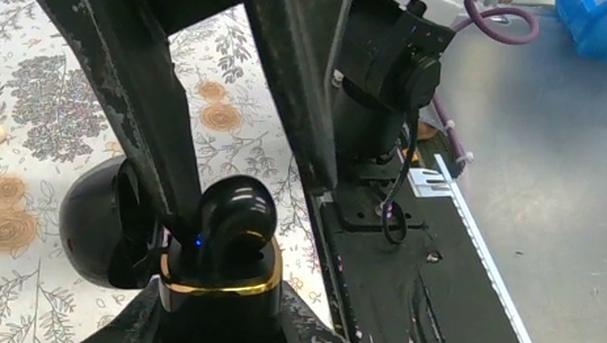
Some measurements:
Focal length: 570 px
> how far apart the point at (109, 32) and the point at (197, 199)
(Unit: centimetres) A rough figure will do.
Approximately 4 cm.
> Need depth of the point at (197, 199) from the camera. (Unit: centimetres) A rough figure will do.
11 cm.
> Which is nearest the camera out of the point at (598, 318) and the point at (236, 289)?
The point at (236, 289) is nearer.
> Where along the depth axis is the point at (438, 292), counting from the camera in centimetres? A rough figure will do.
Approximately 43 cm.
